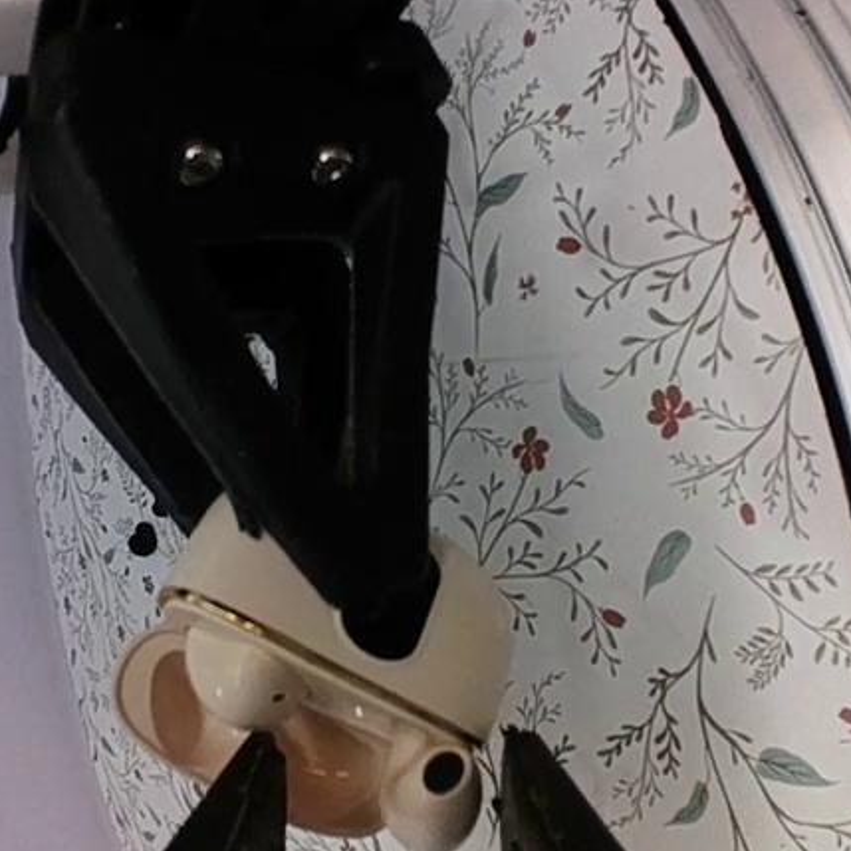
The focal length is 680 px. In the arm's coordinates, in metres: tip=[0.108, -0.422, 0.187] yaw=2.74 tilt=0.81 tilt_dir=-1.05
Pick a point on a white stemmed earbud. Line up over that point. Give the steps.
White stemmed earbud: pixel (244, 683)
Spot straight below the gripper: (393, 759)
Error right in the image ≈ -0.007 m
Error up in the image ≈ 0.017 m
Image right, in the arm's axes = (cos(yaw), sin(yaw)) = (cos(2.74), sin(2.74)) = (-0.920, 0.391)
Image up, in the arm's axes = (-sin(yaw), cos(yaw)) = (-0.391, -0.920)
Move = error right · image right + error up · image up = -0.007 · (-0.920, 0.391) + 0.017 · (-0.391, -0.920) = (0.000, -0.018) m
Target = tip + move = (0.108, -0.422) + (0.000, -0.018) = (0.108, -0.440) m
Length of the move = √(0.000² + (-0.018)²) = 0.018 m
Lined up to begin with (within 0.02 m)? 0.018 < 0.02, so yes
